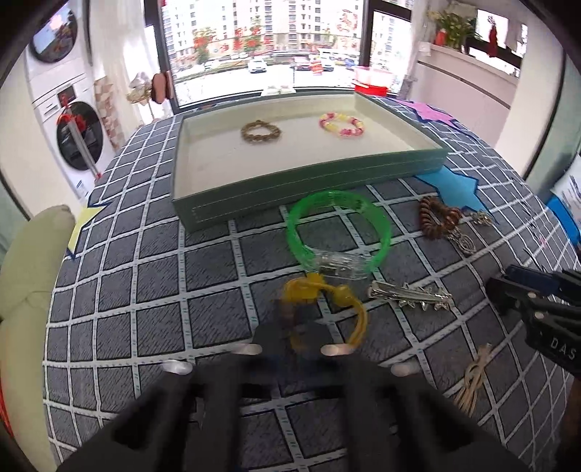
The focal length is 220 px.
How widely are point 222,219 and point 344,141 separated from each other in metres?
0.176

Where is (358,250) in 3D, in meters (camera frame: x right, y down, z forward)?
(0.047, 0.002, 0.154)

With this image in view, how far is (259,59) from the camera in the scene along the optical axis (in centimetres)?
139.0

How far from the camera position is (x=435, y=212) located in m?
0.179

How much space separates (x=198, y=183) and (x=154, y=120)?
1.612m

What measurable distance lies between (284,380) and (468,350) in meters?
0.122

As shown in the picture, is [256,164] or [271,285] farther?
[256,164]

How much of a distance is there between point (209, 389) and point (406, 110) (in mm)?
527

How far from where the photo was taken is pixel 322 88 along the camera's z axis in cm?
164.8

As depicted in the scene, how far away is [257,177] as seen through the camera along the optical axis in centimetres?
14.8

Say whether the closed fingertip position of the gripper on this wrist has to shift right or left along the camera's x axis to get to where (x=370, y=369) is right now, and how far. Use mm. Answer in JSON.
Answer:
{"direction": "right", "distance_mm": 28}

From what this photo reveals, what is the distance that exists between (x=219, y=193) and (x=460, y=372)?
20.3 cm

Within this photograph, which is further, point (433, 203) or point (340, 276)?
point (433, 203)

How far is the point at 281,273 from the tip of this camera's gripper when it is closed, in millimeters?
23

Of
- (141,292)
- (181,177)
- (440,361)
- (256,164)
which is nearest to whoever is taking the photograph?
(440,361)

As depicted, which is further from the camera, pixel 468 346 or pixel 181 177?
pixel 181 177

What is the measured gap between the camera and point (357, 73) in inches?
54.85

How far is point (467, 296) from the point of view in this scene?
0.127m

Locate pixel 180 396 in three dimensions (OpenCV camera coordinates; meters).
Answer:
(-0.034, 0.046, 0.051)

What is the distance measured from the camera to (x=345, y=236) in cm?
16.2

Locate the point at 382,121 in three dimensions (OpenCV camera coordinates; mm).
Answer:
(138, -196, 286)

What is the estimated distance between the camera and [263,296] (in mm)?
135

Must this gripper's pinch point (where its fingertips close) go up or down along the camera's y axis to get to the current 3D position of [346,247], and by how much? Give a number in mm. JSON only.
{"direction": "up", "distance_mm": 36}

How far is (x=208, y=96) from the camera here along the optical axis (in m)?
1.551

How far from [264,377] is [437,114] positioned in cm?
60.0

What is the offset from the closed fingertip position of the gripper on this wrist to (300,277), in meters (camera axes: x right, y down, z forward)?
(0.005, -0.016, 0.012)

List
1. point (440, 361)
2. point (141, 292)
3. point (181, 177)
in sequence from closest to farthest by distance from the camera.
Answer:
point (440, 361), point (141, 292), point (181, 177)
